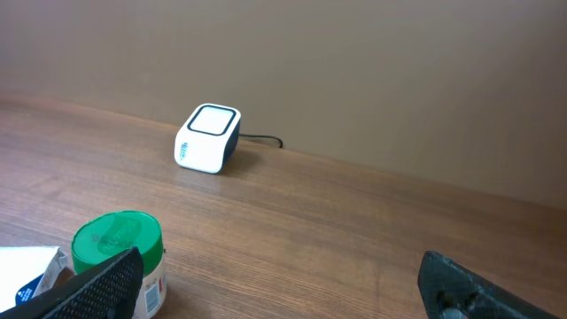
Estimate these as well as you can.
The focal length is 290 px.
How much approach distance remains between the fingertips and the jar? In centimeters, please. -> roughly 11.8 cm
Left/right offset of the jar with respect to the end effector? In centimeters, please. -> left by 13.2 cm
